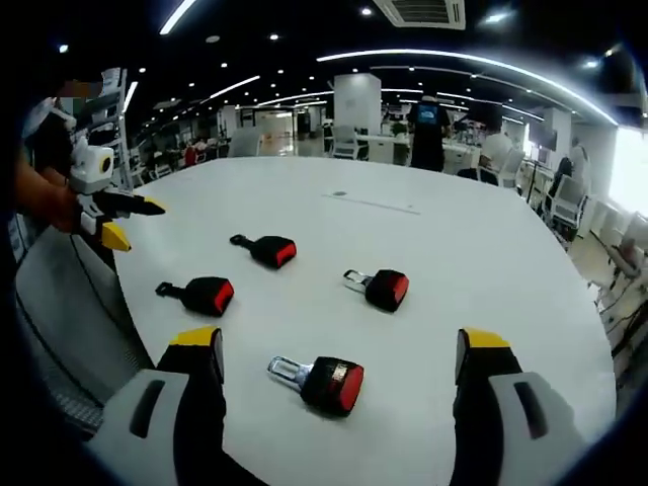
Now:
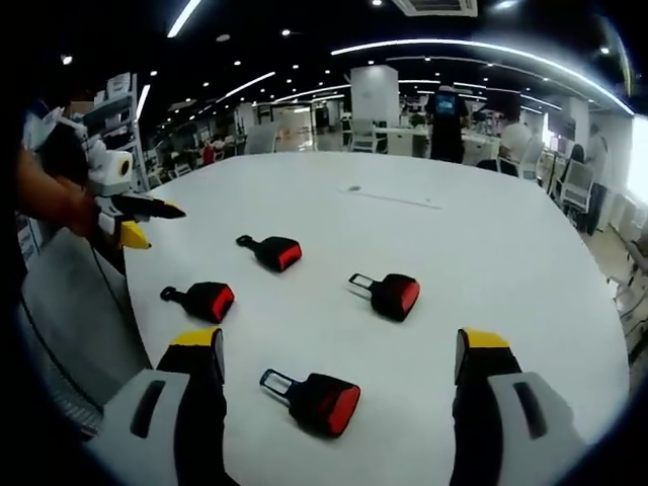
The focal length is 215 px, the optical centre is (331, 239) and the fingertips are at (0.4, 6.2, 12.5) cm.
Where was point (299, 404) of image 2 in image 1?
[309, 387]
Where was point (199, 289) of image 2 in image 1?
[199, 283]
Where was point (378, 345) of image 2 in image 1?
[373, 334]
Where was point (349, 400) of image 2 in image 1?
[356, 379]
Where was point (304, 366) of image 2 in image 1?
[308, 353]
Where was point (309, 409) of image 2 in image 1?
[317, 391]
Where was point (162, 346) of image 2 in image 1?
[161, 343]
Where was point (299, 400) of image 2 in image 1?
[307, 383]
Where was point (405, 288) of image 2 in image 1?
[396, 281]
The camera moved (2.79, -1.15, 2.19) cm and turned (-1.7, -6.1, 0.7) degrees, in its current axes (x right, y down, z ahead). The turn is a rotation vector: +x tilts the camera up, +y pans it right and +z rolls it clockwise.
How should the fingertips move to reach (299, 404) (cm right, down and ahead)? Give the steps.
Match in image 1: (309, 387)
Lens distortion: too large to triangulate
Estimated depth ≈ 13.7 cm
Right of the camera ≈ -2.7 cm
Down from the camera ≈ 13.6 cm
Offset = (right, down, depth) - fingertips = (-2.7, 13.6, 13.7) - (0.4, 6.2, 12.5) = (-3.1, 7.4, 1.2) cm
Between the fingers? no
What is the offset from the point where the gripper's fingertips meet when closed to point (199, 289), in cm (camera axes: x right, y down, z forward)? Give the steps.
Match in image 1: (199, 283)
Lens distortion: large, but it has little effect on this depth
With the camera's turn undone = (199, 283) rotated by (1.7, 6.1, -0.7) degrees = (230, 275)
Shift in x = 230 - 199 = 31 px
Pixels from centre = 230 - 331 = -101 px
Depth = (focal length · move right - pixels from centre · move ahead) / shift = (215 · 2.79 - (-101) · 2.19) / 31 = (599.85 - (-221.19)) / 31 = 821.04 / 31 = 26.5 cm
Right of the camera ≈ -19.1 cm
Down from the camera ≈ 7.3 cm
Offset = (right, down, depth) - fingertips = (-19.1, 7.3, 26.5) - (0.4, 6.2, 12.5) = (-19.5, 1.1, 14.0) cm
Between the fingers? no
